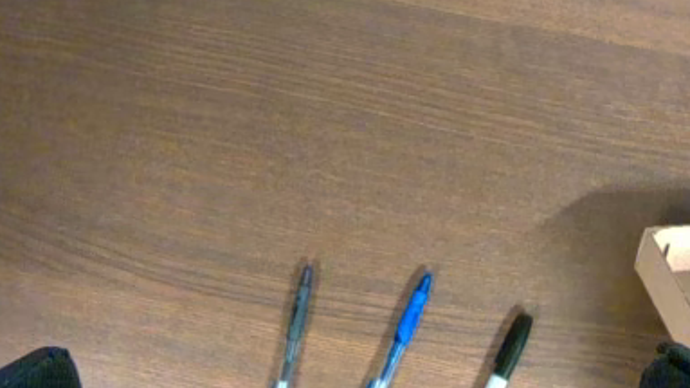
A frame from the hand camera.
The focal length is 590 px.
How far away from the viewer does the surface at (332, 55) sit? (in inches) Approximately 19.3 in.
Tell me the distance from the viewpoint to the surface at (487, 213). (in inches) Approximately 18.3 in.
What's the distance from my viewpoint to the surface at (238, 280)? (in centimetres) Approximately 46.1 cm.
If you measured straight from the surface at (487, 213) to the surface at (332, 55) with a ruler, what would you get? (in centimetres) Approximately 18.3 cm.
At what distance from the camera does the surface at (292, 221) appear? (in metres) Approximately 0.468 m.
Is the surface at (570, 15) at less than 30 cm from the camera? No.
